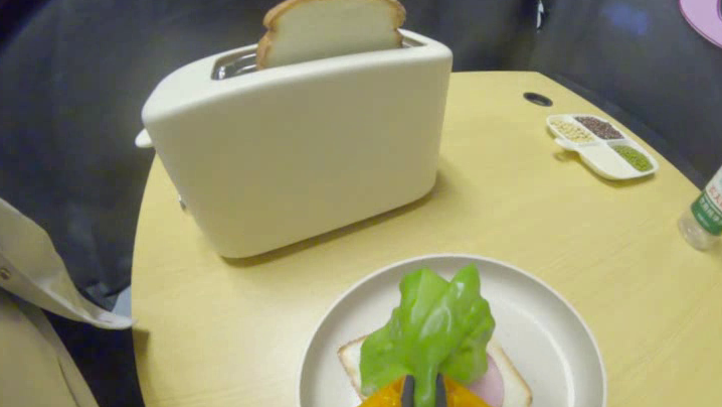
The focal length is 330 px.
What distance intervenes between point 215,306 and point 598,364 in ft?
0.982

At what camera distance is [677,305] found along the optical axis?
19.7cm

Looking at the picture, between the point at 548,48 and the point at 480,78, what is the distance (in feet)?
0.959

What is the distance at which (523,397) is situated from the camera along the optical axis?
0.151 metres

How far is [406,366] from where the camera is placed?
0.128m

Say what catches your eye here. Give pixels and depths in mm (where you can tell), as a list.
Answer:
- round wooden table (582, 233): 277 mm
- bread slice (517, 399): 150 mm
- white plate (557, 333): 186 mm
- leafy greens (429, 331)

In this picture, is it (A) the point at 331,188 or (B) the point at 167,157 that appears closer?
(B) the point at 167,157

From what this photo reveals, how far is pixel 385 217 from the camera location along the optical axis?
307 mm

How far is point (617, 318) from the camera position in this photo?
20.3 centimetres

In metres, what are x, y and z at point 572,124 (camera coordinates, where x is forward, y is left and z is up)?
(0.408, -0.303, 0.151)

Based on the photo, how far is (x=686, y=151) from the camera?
406 mm

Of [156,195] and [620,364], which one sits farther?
[156,195]

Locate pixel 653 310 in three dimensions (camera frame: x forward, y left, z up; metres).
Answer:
(0.200, -0.267, -0.104)

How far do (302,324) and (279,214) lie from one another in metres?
0.096

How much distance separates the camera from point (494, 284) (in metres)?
0.219

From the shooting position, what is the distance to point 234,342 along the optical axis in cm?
22.3

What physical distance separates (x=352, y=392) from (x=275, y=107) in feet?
0.667

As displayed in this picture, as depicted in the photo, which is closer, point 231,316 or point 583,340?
point 583,340
